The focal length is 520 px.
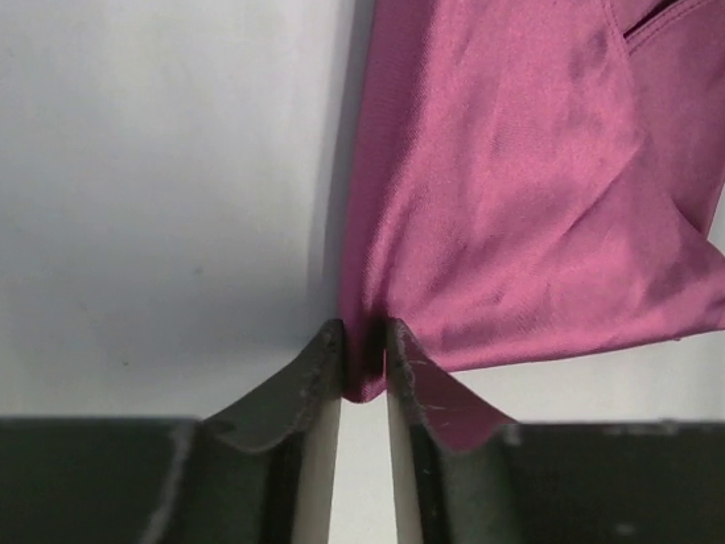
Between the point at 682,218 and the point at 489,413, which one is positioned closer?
the point at 489,413

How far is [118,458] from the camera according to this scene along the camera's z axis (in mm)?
33

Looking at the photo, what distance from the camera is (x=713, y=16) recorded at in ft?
0.724

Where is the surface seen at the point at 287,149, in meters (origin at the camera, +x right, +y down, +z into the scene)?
(-0.020, -0.032, 0.135)

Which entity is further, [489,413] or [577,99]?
[577,99]

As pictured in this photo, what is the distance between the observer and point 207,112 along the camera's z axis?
122mm

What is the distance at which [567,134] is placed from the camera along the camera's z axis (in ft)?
0.612

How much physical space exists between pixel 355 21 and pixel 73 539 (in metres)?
0.137

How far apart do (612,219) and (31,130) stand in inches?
7.97

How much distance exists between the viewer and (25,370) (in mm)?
112

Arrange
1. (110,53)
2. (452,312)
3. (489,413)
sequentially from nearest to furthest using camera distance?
(489,413) → (110,53) → (452,312)

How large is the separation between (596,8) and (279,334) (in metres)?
0.157

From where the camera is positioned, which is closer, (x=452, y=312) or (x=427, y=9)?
(x=427, y=9)

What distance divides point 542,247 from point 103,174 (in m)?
0.147

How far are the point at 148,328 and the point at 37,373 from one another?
0.081ft

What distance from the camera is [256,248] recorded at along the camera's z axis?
13.6cm

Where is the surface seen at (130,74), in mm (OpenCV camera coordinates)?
(-50, -43, 111)

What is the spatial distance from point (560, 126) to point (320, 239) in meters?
0.101

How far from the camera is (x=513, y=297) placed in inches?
7.46

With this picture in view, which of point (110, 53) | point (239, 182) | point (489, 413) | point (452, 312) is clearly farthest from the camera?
point (452, 312)

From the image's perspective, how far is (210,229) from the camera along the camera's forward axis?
128 millimetres

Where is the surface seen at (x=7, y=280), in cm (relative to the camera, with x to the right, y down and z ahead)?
(-7.4, 0.2, 10.7)

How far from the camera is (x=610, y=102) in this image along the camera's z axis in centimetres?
19.5
